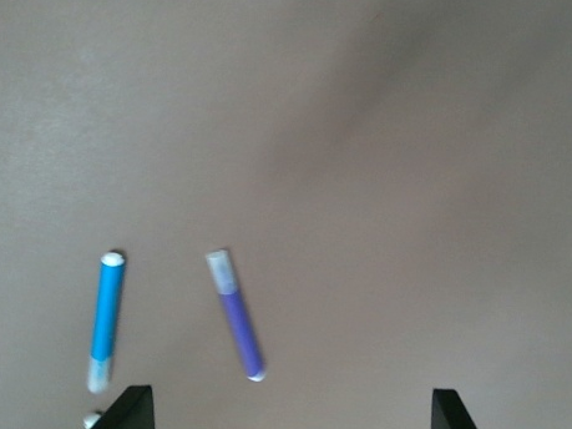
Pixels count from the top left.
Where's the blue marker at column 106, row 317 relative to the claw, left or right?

left

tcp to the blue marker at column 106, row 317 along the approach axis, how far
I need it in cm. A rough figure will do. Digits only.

23

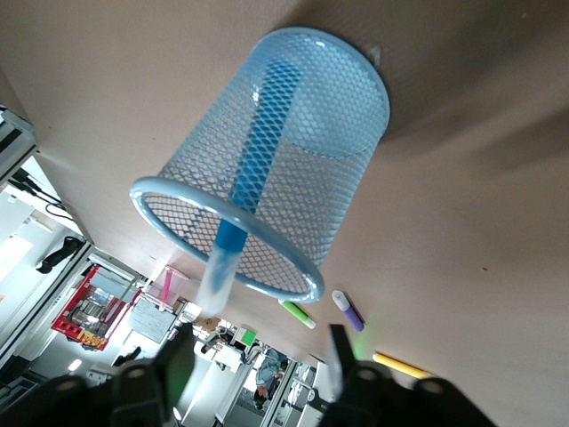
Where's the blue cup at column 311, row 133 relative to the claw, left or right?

right

